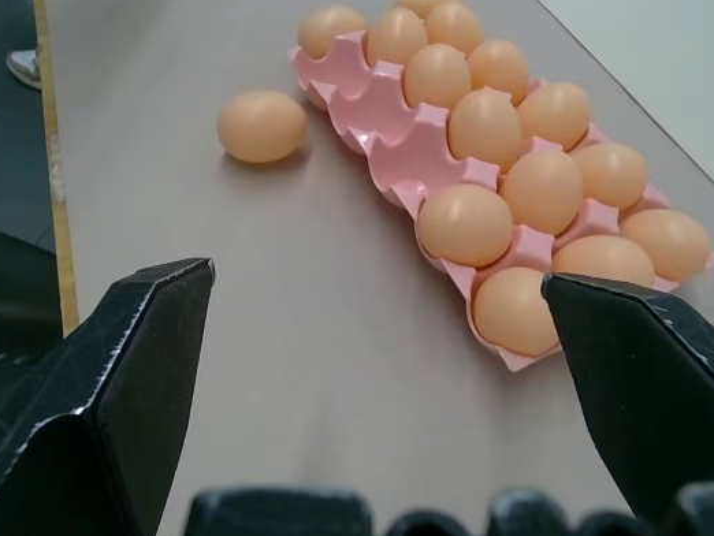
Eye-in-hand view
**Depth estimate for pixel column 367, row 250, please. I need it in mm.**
The range from the camera to pixel column 367, row 250 is 281 mm.

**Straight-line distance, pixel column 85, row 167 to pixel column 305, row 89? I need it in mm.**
The distance from pixel column 85, row 167 to pixel column 305, row 89 is 135 mm.

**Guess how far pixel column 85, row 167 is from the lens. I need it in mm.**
From where the picture was taken, pixel column 85, row 167 is about 295 mm away.

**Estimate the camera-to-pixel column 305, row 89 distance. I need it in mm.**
The distance between the lens and pixel column 305, row 89 is 330 mm.

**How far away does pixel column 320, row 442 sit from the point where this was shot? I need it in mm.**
In camera coordinates, pixel column 320, row 442 has a depth of 220 mm.

